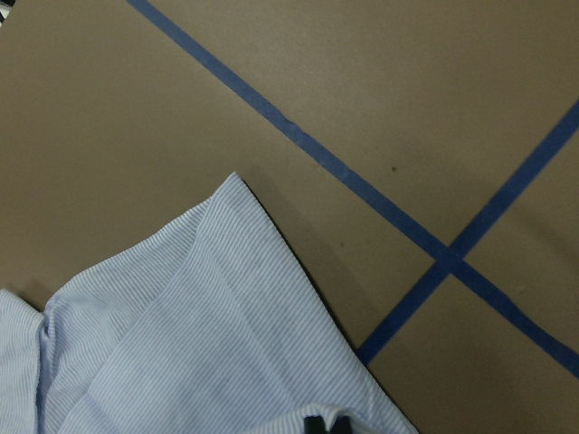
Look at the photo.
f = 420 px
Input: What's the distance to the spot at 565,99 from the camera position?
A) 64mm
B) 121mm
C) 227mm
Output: C
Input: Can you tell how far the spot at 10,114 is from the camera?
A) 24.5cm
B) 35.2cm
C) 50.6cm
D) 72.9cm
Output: B
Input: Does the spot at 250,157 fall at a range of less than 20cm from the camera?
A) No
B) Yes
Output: A
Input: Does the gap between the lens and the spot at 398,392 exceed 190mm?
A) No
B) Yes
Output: B
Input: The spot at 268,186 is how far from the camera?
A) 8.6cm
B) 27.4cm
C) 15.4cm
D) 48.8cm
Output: B
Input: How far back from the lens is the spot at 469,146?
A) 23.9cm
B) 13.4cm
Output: A
